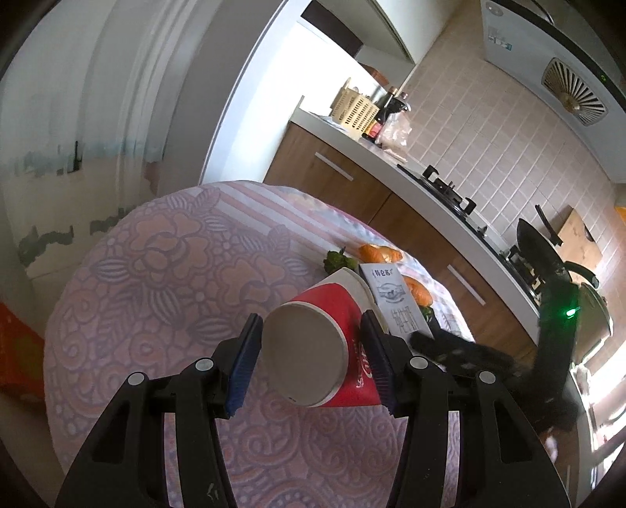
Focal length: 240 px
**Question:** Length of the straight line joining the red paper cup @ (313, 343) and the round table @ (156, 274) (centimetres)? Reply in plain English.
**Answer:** 14.7cm or so.

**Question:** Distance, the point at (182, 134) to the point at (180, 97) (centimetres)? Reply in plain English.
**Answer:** It comes to 15.8cm.

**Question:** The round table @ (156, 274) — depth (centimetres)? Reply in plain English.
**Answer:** Close to 16.5cm.

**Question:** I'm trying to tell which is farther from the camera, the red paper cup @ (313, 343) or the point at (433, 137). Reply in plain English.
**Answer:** The point at (433, 137).

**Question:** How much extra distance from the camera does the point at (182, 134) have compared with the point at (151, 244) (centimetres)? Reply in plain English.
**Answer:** By about 43.9cm.

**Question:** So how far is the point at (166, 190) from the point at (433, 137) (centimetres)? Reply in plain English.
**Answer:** Just about 117.1cm.

